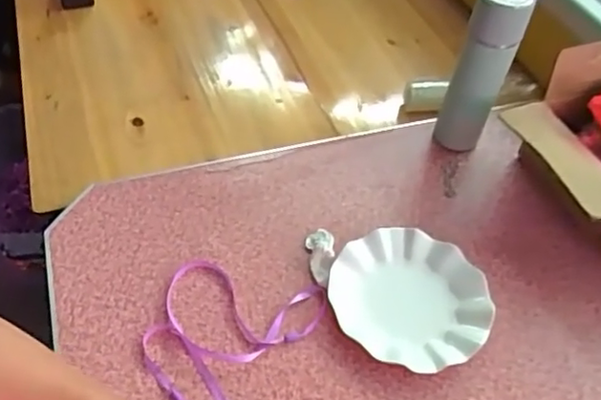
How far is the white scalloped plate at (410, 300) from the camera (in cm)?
71.6
